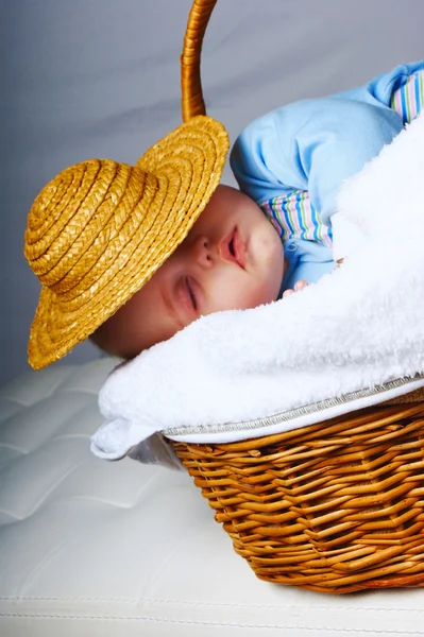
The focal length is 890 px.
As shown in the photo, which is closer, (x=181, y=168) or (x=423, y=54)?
(x=181, y=168)

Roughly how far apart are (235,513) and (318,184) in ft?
1.40

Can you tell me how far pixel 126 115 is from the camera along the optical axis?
87.8 inches

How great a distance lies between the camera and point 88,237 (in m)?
1.06

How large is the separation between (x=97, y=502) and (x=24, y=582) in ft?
0.59

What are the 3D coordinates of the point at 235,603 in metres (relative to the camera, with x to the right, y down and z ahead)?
(0.03, 0.32, 1.01)

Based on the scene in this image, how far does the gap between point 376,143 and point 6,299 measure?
4.65 feet

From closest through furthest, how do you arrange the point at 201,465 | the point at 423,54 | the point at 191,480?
the point at 201,465 → the point at 191,480 → the point at 423,54

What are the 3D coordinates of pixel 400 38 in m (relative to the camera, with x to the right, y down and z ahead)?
(0.44, -0.66, 2.09)

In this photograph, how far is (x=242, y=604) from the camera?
101 cm

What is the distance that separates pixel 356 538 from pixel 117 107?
1.57 m

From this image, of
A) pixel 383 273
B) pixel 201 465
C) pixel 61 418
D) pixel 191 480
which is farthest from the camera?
pixel 61 418

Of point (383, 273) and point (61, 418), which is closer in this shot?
point (383, 273)

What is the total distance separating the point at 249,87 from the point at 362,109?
1096mm

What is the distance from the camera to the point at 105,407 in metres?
1.04

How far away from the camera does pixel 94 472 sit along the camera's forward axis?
1437 millimetres

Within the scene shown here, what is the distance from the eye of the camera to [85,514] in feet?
4.34

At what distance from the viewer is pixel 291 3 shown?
2131 millimetres

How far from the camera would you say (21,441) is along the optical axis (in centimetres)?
164

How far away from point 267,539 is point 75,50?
5.26ft

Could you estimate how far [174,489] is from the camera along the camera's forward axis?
130 centimetres

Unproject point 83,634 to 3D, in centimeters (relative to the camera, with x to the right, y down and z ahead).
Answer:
(-16, 39, 110)

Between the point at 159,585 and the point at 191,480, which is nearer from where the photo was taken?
the point at 159,585
